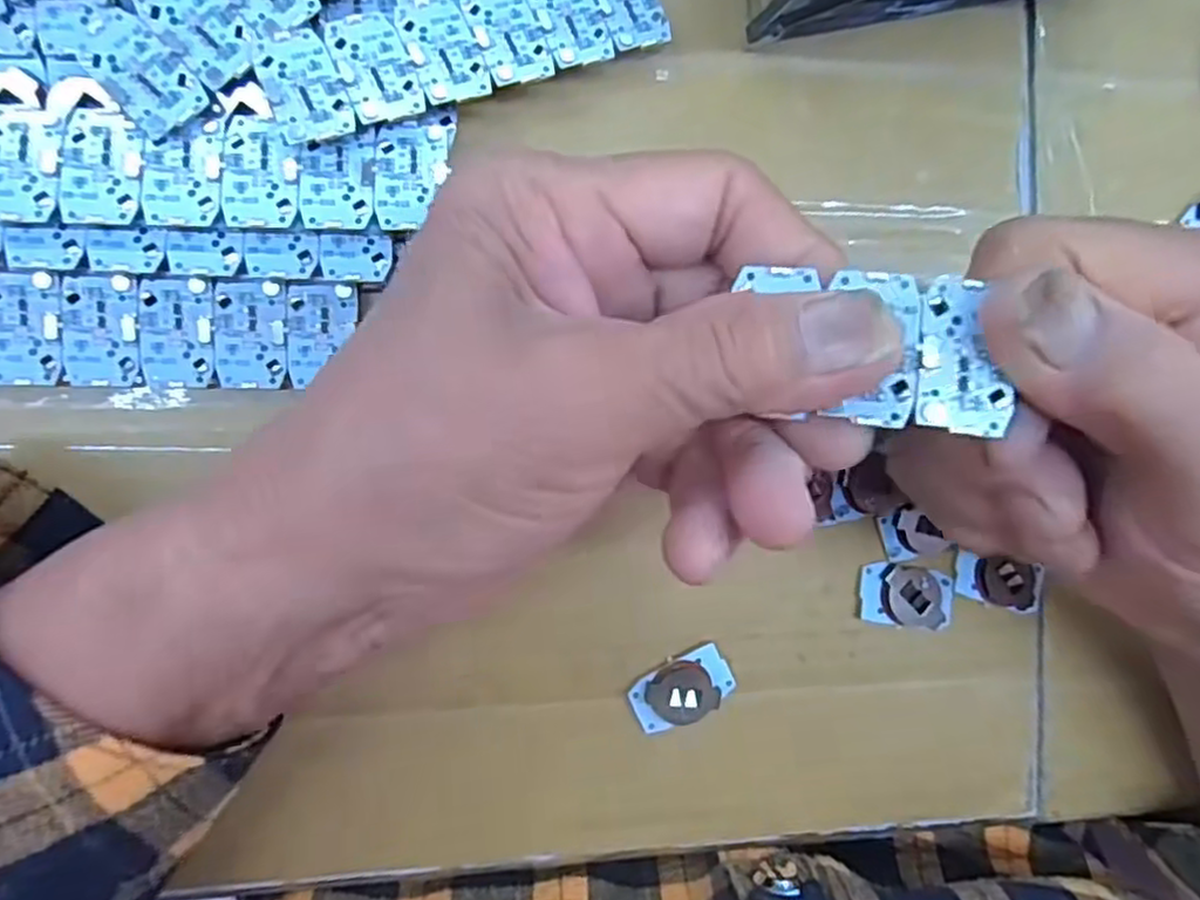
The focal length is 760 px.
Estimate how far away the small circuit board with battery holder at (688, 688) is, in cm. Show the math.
Endpoints: (633, 714), (730, 666)
True size ≈ 3.1 cm
Apparent size = √((730 − 633)² + (714 − 666)²) = 108 px
Distance = focal length × true size ÷ apparent size = 760 × 3.1 ÷ 108 = 21.8 cm
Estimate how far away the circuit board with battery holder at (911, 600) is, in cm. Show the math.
Endpoints: (857, 596), (953, 596)
True size ≈ 2.9 cm
Apparent size = 953 − 857 = 96 px
Distance = focal length × true size ÷ apparent size = 760 × 2.9 ÷ 96 = 23.0 cm
